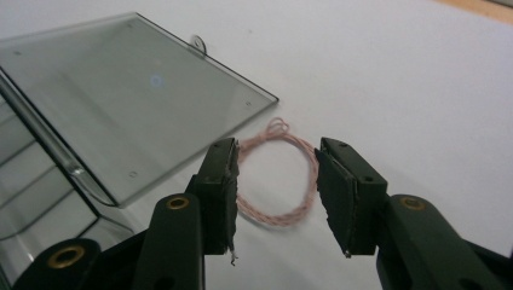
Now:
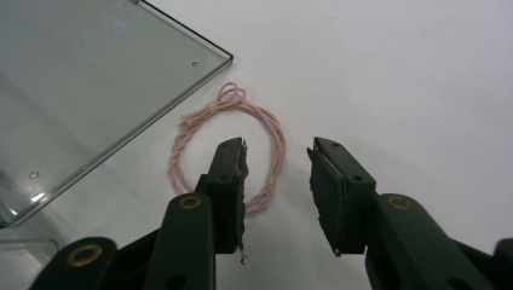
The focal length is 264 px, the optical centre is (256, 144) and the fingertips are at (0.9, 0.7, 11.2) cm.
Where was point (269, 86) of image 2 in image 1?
[308, 123]
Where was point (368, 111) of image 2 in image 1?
[390, 145]
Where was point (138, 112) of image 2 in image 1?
[201, 138]
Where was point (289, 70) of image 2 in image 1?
[324, 111]
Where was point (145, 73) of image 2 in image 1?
[208, 108]
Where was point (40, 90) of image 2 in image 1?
[124, 117]
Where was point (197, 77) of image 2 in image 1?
[250, 114]
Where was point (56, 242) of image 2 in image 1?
[132, 231]
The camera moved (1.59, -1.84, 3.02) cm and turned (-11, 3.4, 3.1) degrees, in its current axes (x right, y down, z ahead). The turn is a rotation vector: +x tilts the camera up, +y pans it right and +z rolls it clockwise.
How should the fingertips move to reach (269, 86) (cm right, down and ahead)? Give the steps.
Match in image 1: (308, 123)
Lens distortion: small
With the camera's turn undone = (308, 123) rotated by (11, -3.4, -3.1) degrees = (291, 69)
Shift in x = 291 − 269 = 22 px
Pixels from centre = 291 − 256 = 35 px
Depth = (focal length × move right − pixels from centre × move ahead) ÷ shift = (264 × 1.59 − 35 × 3.02) ÷ 22 = (419.76 − 105.7) ÷ 22 = 314.06 ÷ 22 = 14.3 cm
Right of the camera = (x − centre x) × depth ÷ focal length = (269 − 256) × 14.3 ÷ 264 = 0.7 cm
Down from the camera = (y − centre y) × depth ÷ focal length = (86 − 144) × 14.3 ÷ 264 = -3.1 cm
Offset = (right, down, depth) − fingertips = (0.7, -3.1, 14.3) − (0.9, 0.7, 11.2) = (-0.2, -3.8, 3.1) cm
Between the fingers? no
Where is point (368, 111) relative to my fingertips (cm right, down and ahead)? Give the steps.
Match in image 1: (390, 145)
Lens distortion: small
With the camera's turn undone = (390, 145) rotated by (11, -3.4, -3.1) degrees = (372, 88)
Shift in y = 88 − 111 = -23 px
Pixels from centre = 88 − 144 = -56 px
Depth = (focal length × move down − pixels from centre × move ahead) ÷ shift = (264 × (-1.84) − (-56) × 3.02) ÷ (-23) = (-485.76 − (-169.12)) ÷ (-23) = -316.64 ÷ (-23) = 13.8 cm
Right of the camera = (x − centre x) × depth ÷ focal length = (368 − 256) × 13.8 ÷ 264 = 5.9 cm
Down from the camera = (y − centre y) × depth ÷ focal length = (111 − 144) × 13.8 ÷ 264 = -1.7 cm
Offset = (right, down, depth) − fingertips = (5.9, -1.7, 13.8) − (0.9, 0.7, 11.2) = (5.0, -2.4, 2.6) cm
Between the fingers? no
